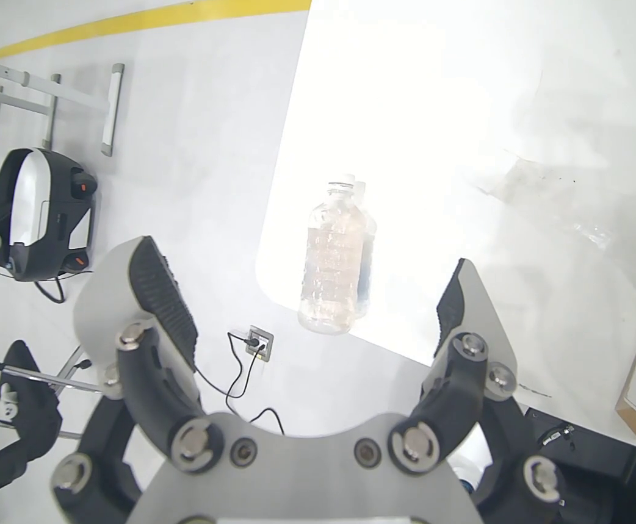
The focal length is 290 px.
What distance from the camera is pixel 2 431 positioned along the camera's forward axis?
229.0 centimetres

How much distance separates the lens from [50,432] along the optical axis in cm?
111.8

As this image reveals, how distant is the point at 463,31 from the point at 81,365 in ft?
7.214

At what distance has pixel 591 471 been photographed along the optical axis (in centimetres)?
58.1

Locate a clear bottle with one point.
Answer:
(333, 239)

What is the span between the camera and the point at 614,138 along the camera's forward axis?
9.93 inches

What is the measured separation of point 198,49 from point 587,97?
145.3 centimetres

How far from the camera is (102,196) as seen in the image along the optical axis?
150.0cm

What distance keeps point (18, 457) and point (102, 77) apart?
1819mm

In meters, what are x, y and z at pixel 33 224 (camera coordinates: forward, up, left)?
(1.285, 0.177, 1.363)

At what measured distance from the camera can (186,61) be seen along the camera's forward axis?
1226 mm

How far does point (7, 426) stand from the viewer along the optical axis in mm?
1189

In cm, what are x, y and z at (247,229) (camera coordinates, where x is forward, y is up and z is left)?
(116.2, 13.2, 28.2)

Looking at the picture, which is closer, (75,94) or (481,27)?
(481,27)

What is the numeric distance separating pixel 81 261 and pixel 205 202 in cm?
91.6

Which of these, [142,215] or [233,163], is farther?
[142,215]

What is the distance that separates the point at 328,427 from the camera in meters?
1.096

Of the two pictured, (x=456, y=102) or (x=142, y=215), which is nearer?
(x=456, y=102)
